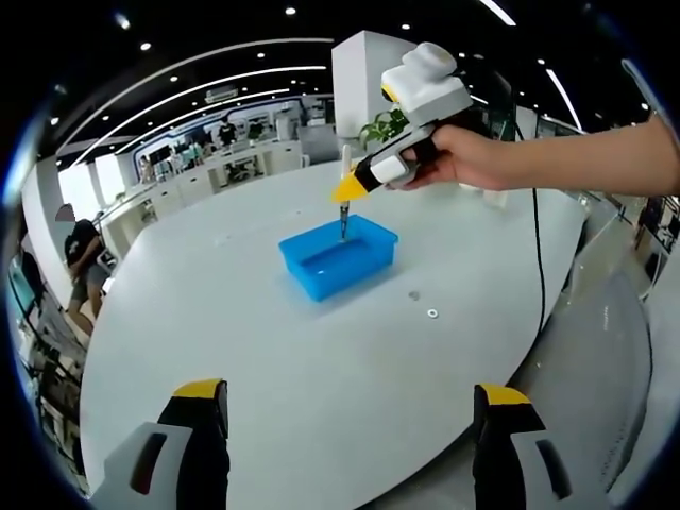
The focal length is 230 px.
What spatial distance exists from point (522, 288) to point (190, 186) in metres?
2.766

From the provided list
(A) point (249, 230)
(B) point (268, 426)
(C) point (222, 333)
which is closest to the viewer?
(B) point (268, 426)

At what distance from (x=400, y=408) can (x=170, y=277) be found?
0.539 metres

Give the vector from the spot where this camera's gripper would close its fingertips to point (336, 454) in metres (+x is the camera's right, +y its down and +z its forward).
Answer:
(-0.020, 0.119, 0.055)

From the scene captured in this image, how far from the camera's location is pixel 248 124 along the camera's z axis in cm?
413.4

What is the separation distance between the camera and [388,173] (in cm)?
19.8

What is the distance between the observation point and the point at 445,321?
29.2 cm

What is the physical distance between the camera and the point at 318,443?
18.0 cm

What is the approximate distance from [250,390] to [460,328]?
0.285 meters

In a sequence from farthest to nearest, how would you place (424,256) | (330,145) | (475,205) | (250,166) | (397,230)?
(250,166) → (330,145) → (475,205) → (397,230) → (424,256)

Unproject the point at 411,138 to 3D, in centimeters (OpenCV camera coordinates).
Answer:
(5.4, -12.4, 17.2)

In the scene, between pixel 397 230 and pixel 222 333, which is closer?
pixel 222 333

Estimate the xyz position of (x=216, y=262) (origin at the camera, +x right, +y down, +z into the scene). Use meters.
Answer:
(-0.303, -0.027, 0.434)

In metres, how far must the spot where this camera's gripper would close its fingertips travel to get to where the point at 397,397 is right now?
0.135

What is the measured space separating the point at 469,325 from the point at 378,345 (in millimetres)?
133

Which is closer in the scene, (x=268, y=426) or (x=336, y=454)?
(x=336, y=454)

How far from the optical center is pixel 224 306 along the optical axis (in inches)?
13.13

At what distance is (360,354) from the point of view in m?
0.264

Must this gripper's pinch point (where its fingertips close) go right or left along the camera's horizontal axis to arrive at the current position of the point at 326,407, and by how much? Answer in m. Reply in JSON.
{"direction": "left", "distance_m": 0.031}

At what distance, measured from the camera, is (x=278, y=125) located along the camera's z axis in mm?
2532

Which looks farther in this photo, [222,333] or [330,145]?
[330,145]

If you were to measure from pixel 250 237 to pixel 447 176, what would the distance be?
1.509ft

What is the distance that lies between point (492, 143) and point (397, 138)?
10.5cm

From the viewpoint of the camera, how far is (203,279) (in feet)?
1.281

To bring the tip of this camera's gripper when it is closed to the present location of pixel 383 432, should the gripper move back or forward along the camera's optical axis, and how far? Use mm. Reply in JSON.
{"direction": "forward", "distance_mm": 71}

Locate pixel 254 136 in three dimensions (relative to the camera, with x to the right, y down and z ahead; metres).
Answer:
(-2.261, -3.197, 4.115)

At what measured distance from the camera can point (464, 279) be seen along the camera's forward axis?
1.161 feet
